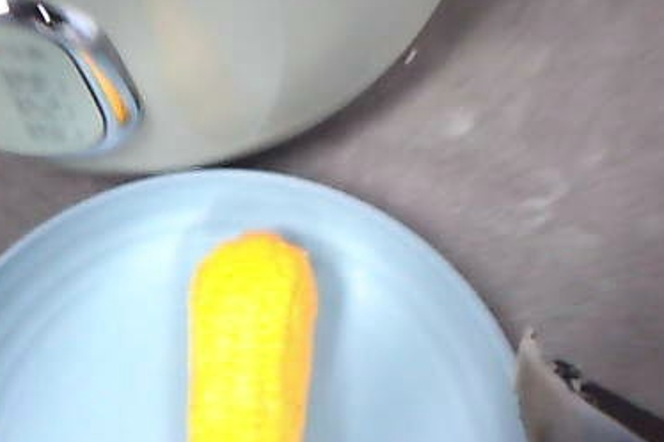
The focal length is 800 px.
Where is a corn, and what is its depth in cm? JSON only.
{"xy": [254, 286], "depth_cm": 24.6}
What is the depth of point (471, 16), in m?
0.327
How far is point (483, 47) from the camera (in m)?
0.321
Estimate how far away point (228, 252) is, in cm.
25.6
